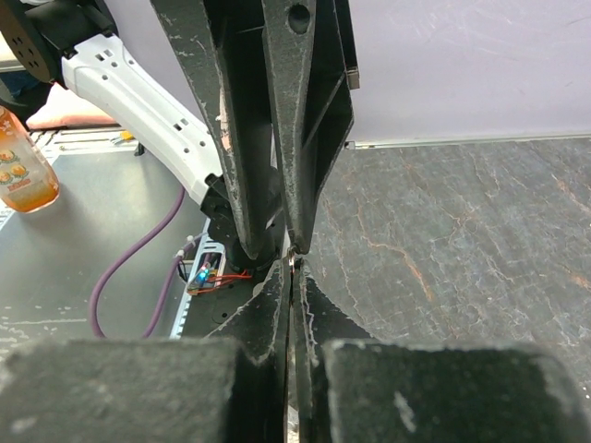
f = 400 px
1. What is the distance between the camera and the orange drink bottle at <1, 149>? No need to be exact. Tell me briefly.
The orange drink bottle at <1, 149> has a depth from the camera of 56cm.
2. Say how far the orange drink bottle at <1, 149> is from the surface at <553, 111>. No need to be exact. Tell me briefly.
The distance from the orange drink bottle at <1, 149> to the surface at <553, 111> is 86cm.
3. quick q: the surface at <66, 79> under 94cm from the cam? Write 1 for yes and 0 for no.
1
